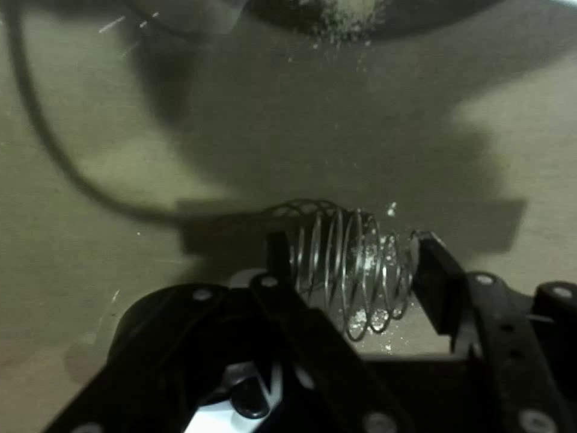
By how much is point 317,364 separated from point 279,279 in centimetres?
4.4

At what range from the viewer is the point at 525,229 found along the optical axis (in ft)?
0.669

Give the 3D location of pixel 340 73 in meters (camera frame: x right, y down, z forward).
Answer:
(0.019, -0.052, 0.161)

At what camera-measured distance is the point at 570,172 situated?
189mm

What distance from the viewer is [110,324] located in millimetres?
222

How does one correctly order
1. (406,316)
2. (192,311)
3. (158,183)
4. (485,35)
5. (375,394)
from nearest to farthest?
(375,394), (192,311), (485,35), (158,183), (406,316)

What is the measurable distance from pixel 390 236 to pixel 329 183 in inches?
1.57

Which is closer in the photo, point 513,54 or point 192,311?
point 192,311

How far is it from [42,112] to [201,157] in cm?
6.1

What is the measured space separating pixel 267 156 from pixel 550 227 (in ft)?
0.436

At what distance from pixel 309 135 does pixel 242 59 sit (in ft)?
0.125

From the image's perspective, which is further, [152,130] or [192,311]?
[152,130]

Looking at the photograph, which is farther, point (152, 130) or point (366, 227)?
point (366, 227)

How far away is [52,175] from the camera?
0.176 m

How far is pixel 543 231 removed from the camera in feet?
0.674

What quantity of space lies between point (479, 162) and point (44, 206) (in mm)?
183

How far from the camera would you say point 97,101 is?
0.528 ft

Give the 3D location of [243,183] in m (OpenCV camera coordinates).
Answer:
(-0.019, -0.014, 0.184)

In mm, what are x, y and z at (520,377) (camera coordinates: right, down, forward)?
(42, 29, 82)

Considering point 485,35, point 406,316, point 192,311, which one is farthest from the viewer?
point 406,316

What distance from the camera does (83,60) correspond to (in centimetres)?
15.3

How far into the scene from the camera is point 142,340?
9.9 cm

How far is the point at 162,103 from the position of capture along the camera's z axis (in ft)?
0.536
